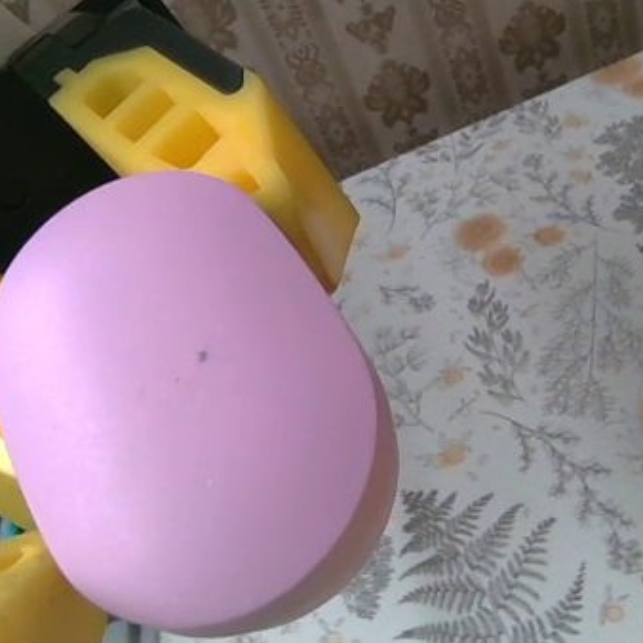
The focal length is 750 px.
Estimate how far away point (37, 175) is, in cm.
15.5
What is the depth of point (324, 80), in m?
0.71
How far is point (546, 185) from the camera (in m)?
0.58
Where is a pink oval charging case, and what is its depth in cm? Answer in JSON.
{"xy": [196, 427], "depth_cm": 7.5}
